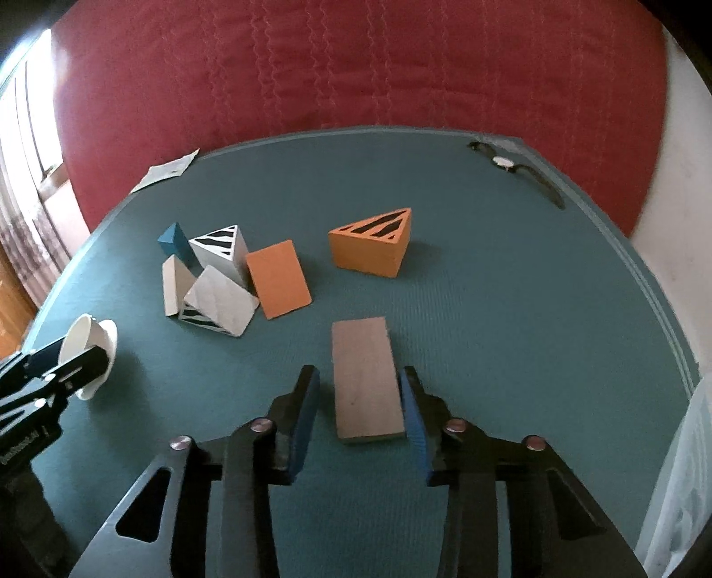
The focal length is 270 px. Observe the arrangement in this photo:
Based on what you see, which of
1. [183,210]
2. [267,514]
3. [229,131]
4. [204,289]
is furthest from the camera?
[229,131]

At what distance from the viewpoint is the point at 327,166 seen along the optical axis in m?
0.298

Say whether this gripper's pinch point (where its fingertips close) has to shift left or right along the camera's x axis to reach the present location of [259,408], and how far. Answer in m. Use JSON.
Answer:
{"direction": "left", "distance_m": 0.049}

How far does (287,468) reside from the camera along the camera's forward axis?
63 millimetres

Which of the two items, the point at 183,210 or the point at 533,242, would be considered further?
the point at 183,210

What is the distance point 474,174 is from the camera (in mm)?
276

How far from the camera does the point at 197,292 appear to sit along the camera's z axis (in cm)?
14.0

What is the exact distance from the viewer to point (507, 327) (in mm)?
143

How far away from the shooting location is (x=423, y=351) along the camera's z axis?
138 mm

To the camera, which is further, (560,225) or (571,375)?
(560,225)

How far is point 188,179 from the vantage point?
13.36 inches

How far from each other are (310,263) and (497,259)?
13.4 cm

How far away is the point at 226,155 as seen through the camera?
0.385 m

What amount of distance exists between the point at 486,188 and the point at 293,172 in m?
0.221

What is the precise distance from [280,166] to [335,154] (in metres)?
0.074

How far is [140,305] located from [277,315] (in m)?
0.131

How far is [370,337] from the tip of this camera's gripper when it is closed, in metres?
0.020

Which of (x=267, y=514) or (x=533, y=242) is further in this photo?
(x=533, y=242)

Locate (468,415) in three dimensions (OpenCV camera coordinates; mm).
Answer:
(52, 53, 114)

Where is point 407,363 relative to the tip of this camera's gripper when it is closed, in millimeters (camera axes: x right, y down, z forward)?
(24, -5, 5)

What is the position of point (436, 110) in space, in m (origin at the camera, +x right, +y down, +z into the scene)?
(0.138, -0.337, 0.382)

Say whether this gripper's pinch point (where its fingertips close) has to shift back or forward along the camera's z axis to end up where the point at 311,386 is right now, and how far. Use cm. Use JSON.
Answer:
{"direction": "back", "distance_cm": 2.4}

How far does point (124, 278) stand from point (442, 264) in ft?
0.950

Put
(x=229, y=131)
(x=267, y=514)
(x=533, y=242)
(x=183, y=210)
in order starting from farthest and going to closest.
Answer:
(x=229, y=131) > (x=183, y=210) > (x=533, y=242) > (x=267, y=514)

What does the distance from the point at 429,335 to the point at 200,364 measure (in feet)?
0.433

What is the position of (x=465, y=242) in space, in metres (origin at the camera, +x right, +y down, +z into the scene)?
(0.081, -0.045, 0.194)

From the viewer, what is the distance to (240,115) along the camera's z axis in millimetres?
386
